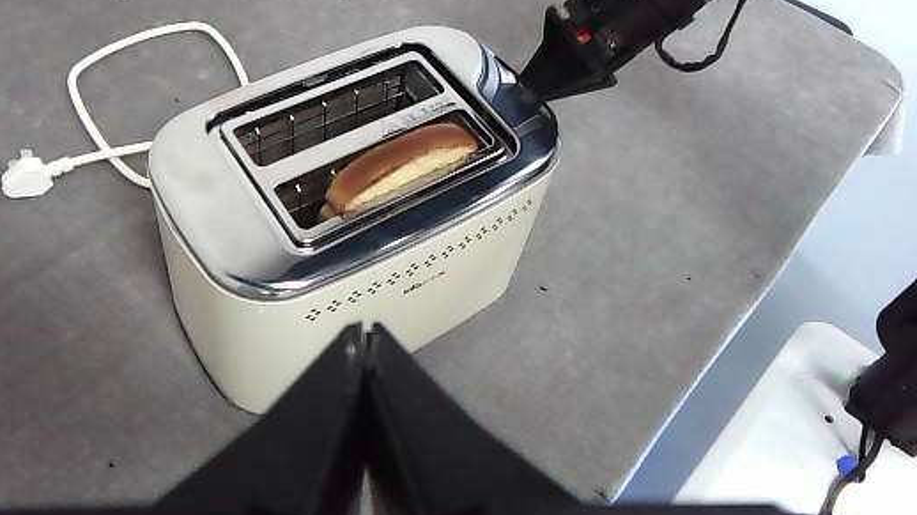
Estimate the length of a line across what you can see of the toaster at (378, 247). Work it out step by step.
True span ≈ 21.3 cm
Endpoints: (304, 64), (419, 346)
Span in pixels = sqrt((419 - 304)^2 + (346 - 64)^2) = 305 px
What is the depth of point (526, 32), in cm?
84.9
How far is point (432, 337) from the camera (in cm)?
58.7
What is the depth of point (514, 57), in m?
0.823
